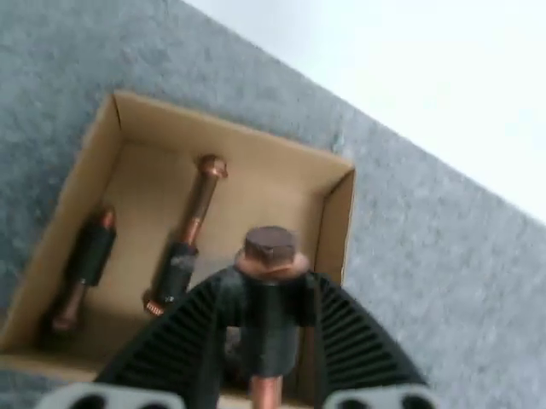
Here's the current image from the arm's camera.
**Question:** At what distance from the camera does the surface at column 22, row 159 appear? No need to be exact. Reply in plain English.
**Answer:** It's about 25 cm away.

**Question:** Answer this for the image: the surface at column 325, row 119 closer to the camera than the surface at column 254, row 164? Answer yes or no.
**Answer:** No.

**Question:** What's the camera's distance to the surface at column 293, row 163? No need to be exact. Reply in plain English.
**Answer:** Somewhere near 26 cm.

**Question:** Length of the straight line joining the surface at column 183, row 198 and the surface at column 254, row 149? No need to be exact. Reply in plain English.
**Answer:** Estimated: 6 cm.

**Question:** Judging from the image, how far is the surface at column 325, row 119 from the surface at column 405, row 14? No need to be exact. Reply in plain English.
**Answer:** 10 cm or so.

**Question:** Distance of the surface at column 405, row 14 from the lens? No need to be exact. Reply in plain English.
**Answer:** Depth: 25 cm.

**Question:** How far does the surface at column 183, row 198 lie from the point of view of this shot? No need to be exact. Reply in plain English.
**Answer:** That's 27 cm.

